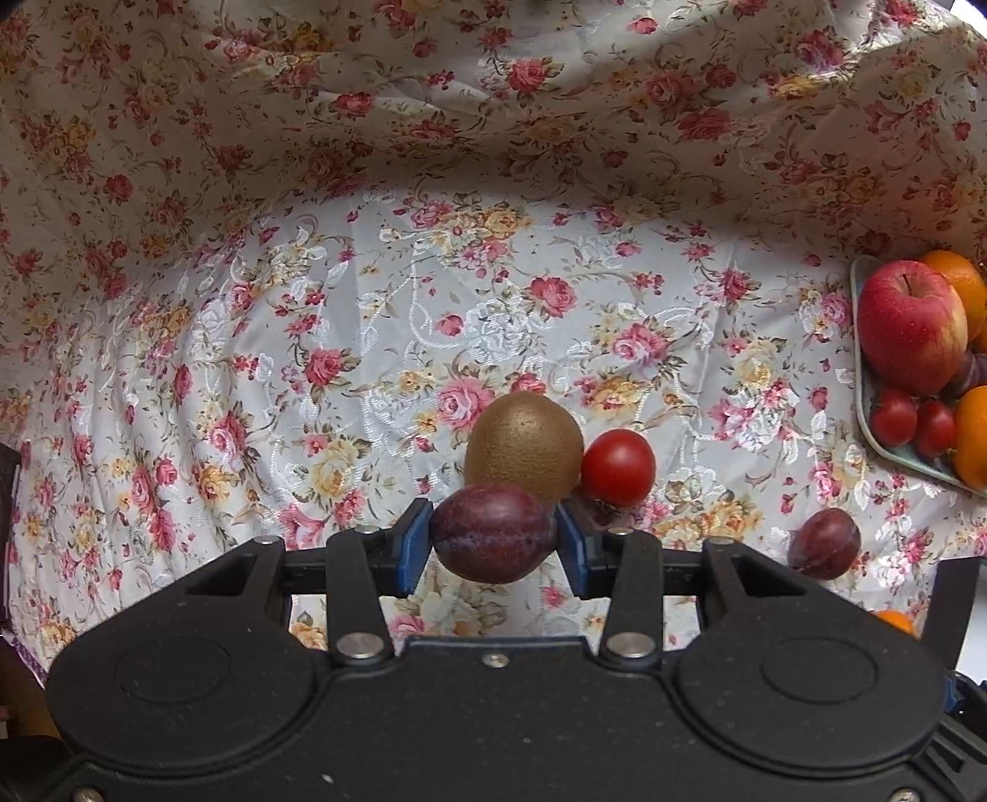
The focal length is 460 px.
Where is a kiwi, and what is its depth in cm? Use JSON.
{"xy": [525, 441], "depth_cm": 17.3}
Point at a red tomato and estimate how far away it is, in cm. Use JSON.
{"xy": [618, 461], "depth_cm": 18.7}
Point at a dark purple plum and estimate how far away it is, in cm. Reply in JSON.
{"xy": [491, 533], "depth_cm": 12.4}
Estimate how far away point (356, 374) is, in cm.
23.5
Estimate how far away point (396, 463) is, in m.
0.218
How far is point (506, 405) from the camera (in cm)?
18.0
